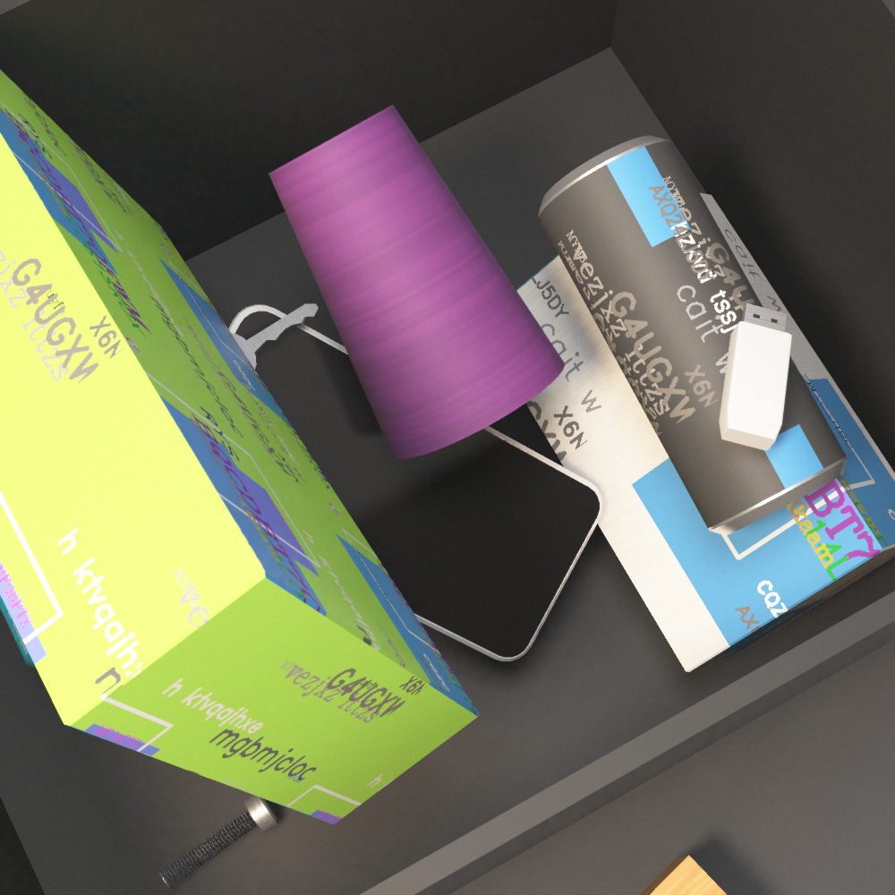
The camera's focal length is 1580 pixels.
[request] Looking at this picture, how long is the cup?
(A) 169 mm
(B) 106 mm
[reply] B
[request] Set the gripper width for the plug: how wide is it?
(A) 4 mm
(B) 9 mm
(C) 20 mm
[reply] C
[request] Measure the width of the cup from the image.
(A) 30 mm
(B) 57 mm
[reply] B
